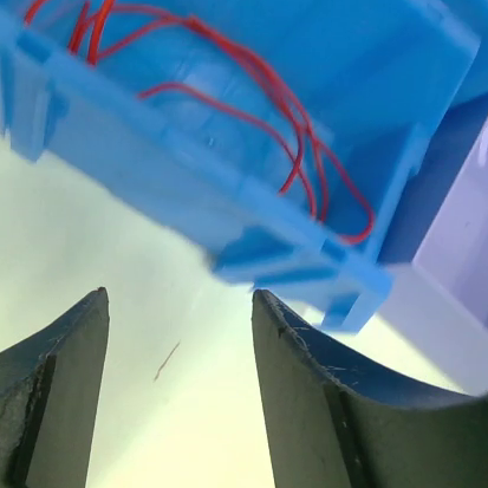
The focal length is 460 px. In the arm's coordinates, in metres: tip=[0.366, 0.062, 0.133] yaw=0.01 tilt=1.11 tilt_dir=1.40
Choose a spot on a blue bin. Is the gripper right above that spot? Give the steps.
Blue bin: at (375, 60)
Going straight down, the gripper lands at: (107, 319)
Error right in the image: about 0.144 m
Error up in the image: about 0.150 m
Image right, in the arm's axes = (cos(yaw), sin(yaw)) = (cos(0.01), sin(0.01)) = (1.000, 0.010)
Image up, in the arm's axes = (-sin(yaw), cos(yaw)) = (-0.010, 1.000)
Move = error right * image right + error up * image up = 0.144 * (1.000, 0.010) + 0.150 * (-0.010, 1.000) = (0.142, 0.151) m
Goal = tip + move = (0.366, 0.062) + (0.142, 0.151) = (0.508, 0.213) m
Length of the move = sqrt(0.142^2 + 0.151^2) = 0.207 m
Lined up (within 0.02 m)? 0.207 >= 0.02, so no
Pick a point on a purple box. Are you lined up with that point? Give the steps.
Purple box: at (469, 251)
Going straight down, the gripper lands at: (107, 319)
Error right in the image: about 0.284 m
Error up in the image: about 0.054 m
Image right, in the arm's axes = (cos(yaw), sin(yaw)) = (cos(0.01), sin(0.01)) = (1.000, 0.010)
Image up, in the arm's axes = (-sin(yaw), cos(yaw)) = (-0.010, 1.000)
Move = error right * image right + error up * image up = 0.284 * (1.000, 0.010) + 0.054 * (-0.010, 1.000) = (0.283, 0.057) m
Goal = tip + move = (0.366, 0.062) + (0.283, 0.057) = (0.649, 0.119) m
Length of the move = sqrt(0.283^2 + 0.057^2) = 0.289 m
Lined up (within 0.02 m)? 0.289 >= 0.02, so no
